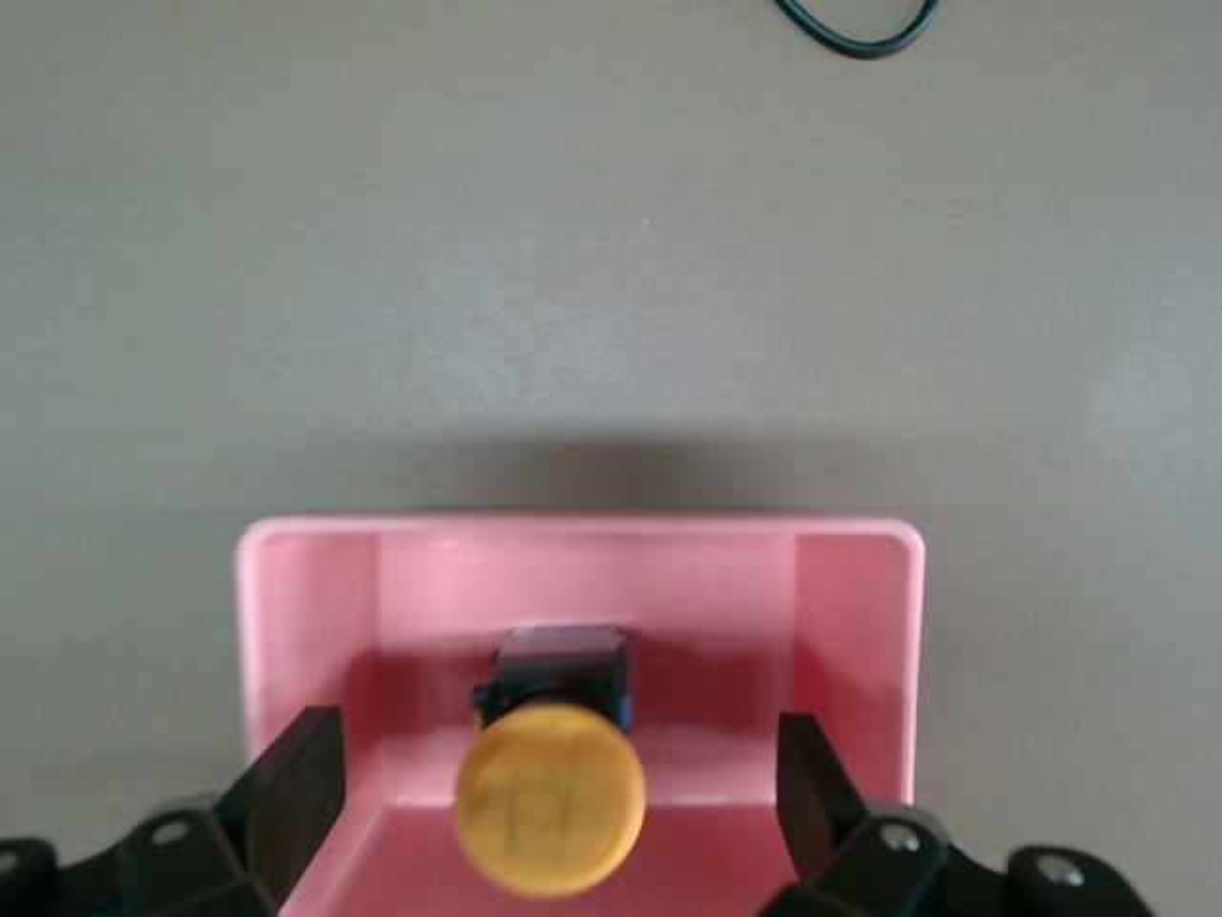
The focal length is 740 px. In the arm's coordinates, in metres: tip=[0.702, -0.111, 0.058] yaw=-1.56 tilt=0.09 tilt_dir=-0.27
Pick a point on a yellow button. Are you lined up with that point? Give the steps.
Yellow button: pixel (550, 797)
Going straight down, the gripper lands at: (567, 730)
Error right in the image ≈ -0.003 m
Error up in the image ≈ -0.006 m
Image right, in the arm's axes = (cos(yaw), sin(yaw)) = (cos(-1.56), sin(-1.56)) = (0.011, -1.000)
Image up, in the arm's axes = (-sin(yaw), cos(yaw)) = (1.000, 0.011)
Move = error right × image right + error up × image up = -0.003 × (0.011, -1.000) + (-0.006) × (1.000, 0.011) = (-0.006, 0.003) m
Target = tip + move = (0.702, -0.111) + (-0.006, 0.003) = (0.696, -0.108) m
Length of the move = √((-0.006)² + 0.003²) = 0.007 m
Lined up (within 0.02 m)? 0.007 < 0.02, so yes
